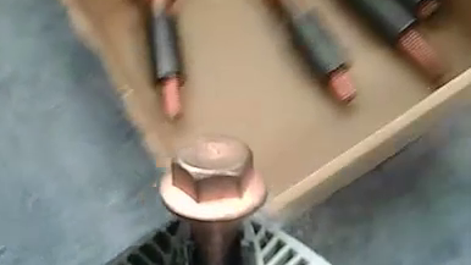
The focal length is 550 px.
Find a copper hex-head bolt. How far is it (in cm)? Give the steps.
Location: (314, 40)
Opposite edges: (294, 45), (326, 27)
Span in pixels = sqrt((326 - 294)**2 + (45 - 27)**2) = 37 px
Real span ~ 1.7 cm
Distance = focal length * real span / span in pixels = 550 * 1.7 / 37 = 25.3 cm
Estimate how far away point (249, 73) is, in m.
0.28
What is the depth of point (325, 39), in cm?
26.1
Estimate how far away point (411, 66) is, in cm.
26.8
